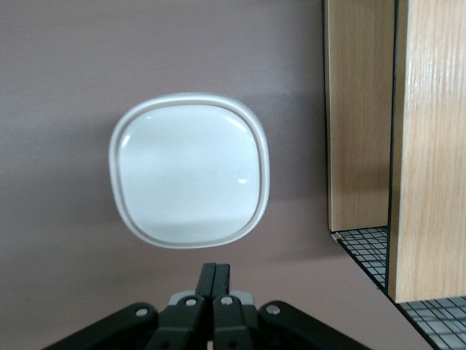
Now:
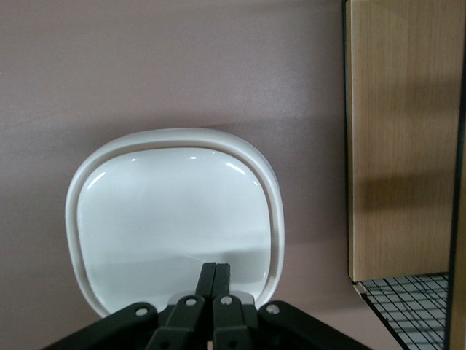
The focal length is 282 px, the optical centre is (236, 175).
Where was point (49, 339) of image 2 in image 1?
[78, 280]
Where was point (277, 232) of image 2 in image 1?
[264, 171]
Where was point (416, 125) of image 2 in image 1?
[382, 99]
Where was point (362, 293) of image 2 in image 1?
[338, 239]
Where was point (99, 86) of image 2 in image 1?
[121, 66]
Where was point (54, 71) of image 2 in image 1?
[83, 53]
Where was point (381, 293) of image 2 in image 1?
[353, 239]
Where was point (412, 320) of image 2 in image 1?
[374, 254]
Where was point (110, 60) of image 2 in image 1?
[130, 45]
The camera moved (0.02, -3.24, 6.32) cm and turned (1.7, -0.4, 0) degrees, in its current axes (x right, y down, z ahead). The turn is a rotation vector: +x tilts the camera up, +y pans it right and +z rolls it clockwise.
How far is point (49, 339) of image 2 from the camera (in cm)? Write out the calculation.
Same point in image 1: (78, 280)
Lens distortion: small
Without the rotation = (78, 280) rotated by (-1.7, 0.4, 0) degrees = (79, 289)
Parallax in y = 289 − 339 = -50 px
Pixels from centre = 289 − 175 = 114 px
Depth = (focal length × move down − pixels from centre × move ahead) ÷ parallax = (282 × (-3.24) − 114 × 6.32) ÷ (-50) = (-913.68 − 720.48) ÷ (-50) = -1634.16 ÷ (-50) = 32.7 cm
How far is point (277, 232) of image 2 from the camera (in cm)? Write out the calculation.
Same point in image 1: (264, 171)
Lens distortion: small
Without the rotation = (264, 171) rotated by (-1.7, 0.4, 0) degrees = (266, 179)
Parallax in y = 179 − 232 = -53 px
Pixels from centre = 179 − 175 = 4 px
Depth = (focal length × move down − pixels from centre × move ahead) ÷ parallax = (282 × (-3.24) − 4 × 6.32) ÷ (-53) = (-913.68 − 25.28) ÷ (-53) = -938.96 ÷ (-53) = 17.7 cm
